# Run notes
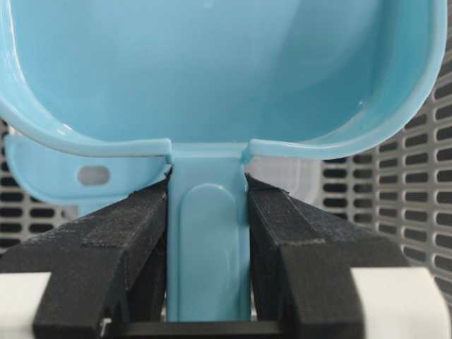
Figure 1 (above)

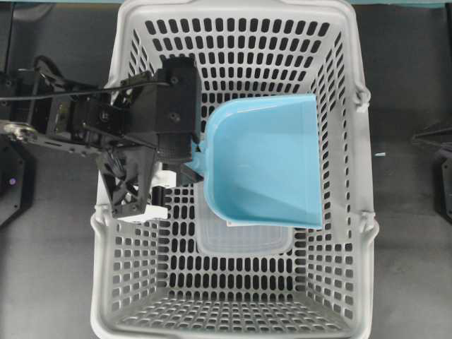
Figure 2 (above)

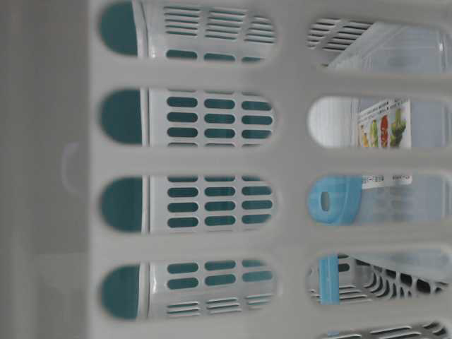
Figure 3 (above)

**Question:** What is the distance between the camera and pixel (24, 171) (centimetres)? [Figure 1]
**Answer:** 32.5

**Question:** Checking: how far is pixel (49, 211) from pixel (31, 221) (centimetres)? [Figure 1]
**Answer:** 1.5

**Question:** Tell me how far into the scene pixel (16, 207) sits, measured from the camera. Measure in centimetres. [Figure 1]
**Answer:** 34.5

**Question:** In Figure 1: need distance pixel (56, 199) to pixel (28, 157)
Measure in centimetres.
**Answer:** 3.7

